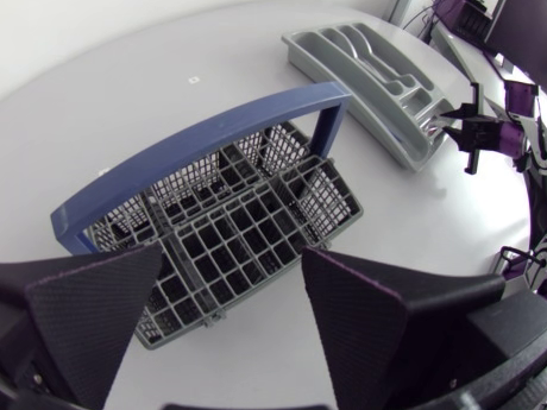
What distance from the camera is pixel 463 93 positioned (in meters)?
0.616

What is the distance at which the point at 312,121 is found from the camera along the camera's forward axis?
1.438 feet

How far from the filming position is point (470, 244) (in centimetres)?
39.3

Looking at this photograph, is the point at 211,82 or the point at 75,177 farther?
the point at 211,82

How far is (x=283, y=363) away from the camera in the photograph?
279 millimetres

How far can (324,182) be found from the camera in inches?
10.08

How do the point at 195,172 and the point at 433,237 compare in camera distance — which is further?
the point at 433,237

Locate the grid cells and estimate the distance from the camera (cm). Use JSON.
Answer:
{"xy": [234, 231], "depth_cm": 21.3}

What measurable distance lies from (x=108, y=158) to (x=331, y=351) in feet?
1.298

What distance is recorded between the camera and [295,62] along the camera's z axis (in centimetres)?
48.1

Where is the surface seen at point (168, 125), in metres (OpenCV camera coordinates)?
(-0.165, -0.125, 0.388)

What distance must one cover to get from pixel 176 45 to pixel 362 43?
16.91 inches

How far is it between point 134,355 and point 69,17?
0.655 metres

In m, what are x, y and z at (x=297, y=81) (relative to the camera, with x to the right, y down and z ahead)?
(0.051, -0.236, 0.479)

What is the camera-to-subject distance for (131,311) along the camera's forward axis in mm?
81

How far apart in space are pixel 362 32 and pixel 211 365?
0.754 metres

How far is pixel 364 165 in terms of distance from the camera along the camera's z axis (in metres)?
0.417
